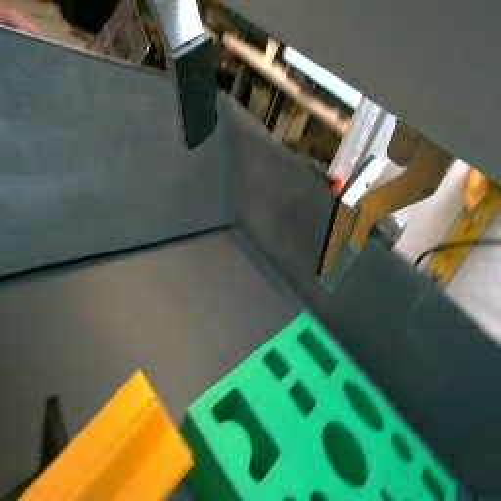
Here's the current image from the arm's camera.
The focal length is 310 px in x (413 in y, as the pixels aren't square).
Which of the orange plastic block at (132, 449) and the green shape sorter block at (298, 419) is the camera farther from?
the green shape sorter block
